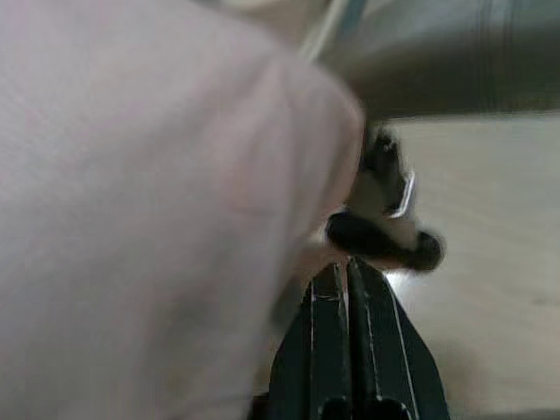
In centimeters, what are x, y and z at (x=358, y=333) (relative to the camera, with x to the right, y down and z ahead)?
(1.5, 2.4, 7.9)

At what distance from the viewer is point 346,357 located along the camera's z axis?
0.238ft

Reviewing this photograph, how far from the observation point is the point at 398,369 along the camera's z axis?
0.072 metres

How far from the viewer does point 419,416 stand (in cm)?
6.4

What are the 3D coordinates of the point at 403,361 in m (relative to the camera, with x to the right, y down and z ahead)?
(0.022, 0.028, 0.073)

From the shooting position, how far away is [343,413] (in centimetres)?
6.6

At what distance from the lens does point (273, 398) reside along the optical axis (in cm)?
6.6

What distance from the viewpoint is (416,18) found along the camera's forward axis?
0.268 meters

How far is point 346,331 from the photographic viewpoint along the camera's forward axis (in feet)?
0.258

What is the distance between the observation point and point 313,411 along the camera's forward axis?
0.209 feet

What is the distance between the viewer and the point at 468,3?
0.801 feet
